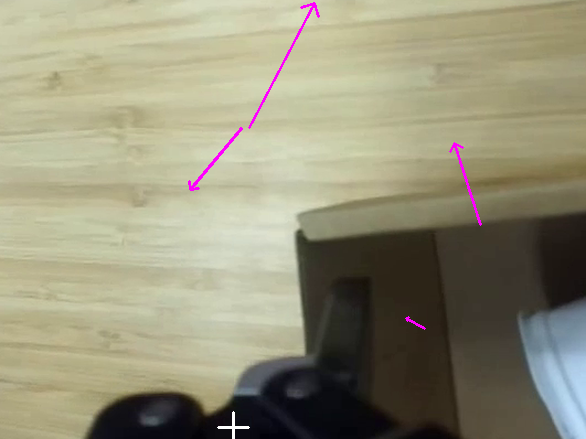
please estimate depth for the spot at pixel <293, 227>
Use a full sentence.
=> From where the picture was taken, the spot at pixel <293, 227> is about 25.4 cm away.
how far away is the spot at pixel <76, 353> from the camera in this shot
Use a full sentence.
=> The spot at pixel <76, 353> appears at a camera distance of 30.8 cm.
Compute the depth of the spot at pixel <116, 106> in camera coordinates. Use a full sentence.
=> In camera coordinates, the spot at pixel <116, 106> has a depth of 28.8 cm.
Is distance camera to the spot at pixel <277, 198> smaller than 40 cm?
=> yep
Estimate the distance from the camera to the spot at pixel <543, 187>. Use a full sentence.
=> Measured from the camera, the spot at pixel <543, 187> is 13.5 cm away.
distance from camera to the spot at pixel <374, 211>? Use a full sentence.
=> The spot at pixel <374, 211> lies at roughly 15.5 cm from the camera.
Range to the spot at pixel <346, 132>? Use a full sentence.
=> Seen from the camera, the spot at pixel <346, 132> lies at a depth of 24.0 cm.
